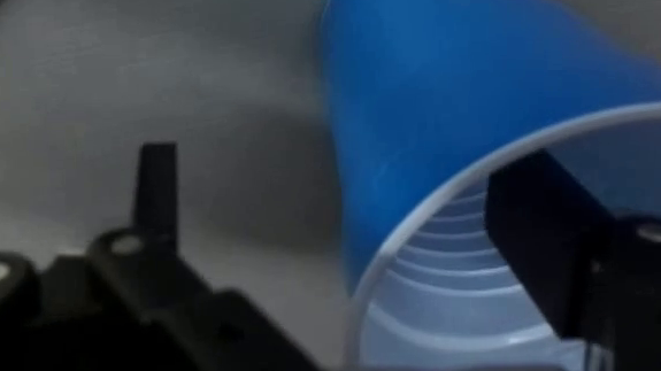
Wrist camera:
**So how far is the spot at pixel [141, 21] from the spot at pixel [230, 226] in inches? Digits only.**
3

**Judging from the image, how far is the spot at pixel [77, 67] from the spot at pixel [307, 340] in inches? Digits only.**
6

**Does the spot at pixel [212, 10] fall at a range of less than 20 in from the camera?**
yes

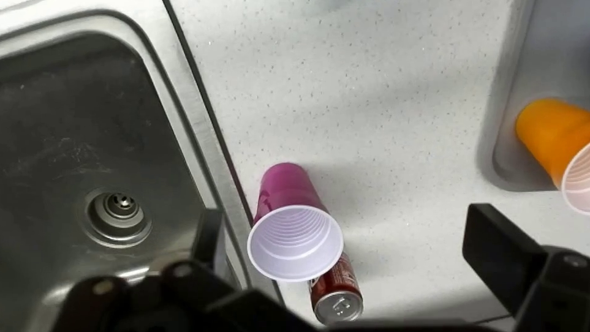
**So how far is the spot at pixel [381, 26] from the orange cup @ [557, 133] in inches? Digits only.**
8

**Judging from the image, how far is the spot at pixel [449, 95] from the spot at pixel [95, 51] in inches? Digits only.**
16

**Does the spot at pixel [95, 51] fall at a range of less than 9 in from the camera?**
no

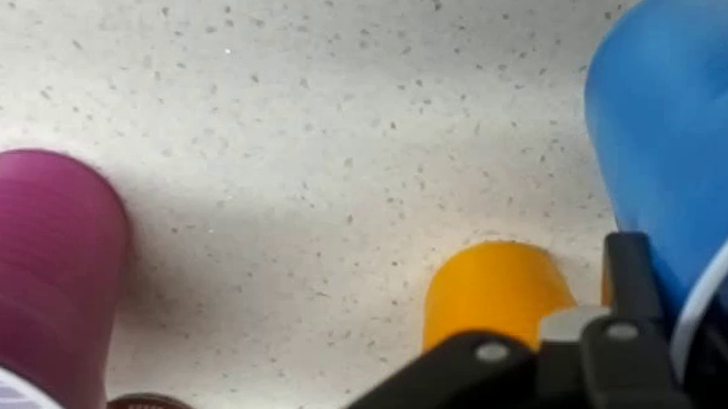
**So how far is the spot at pixel [457, 339] from the spot at pixel [111, 168] in inches? Digits only.**
9

**Judging from the image, how far is the spot at pixel [301, 117] from the spot at pixel [49, 47] in inches? Digits only.**
3

**Does the spot at pixel [49, 47] fall at a range of less than 30 in from the camera?**
yes

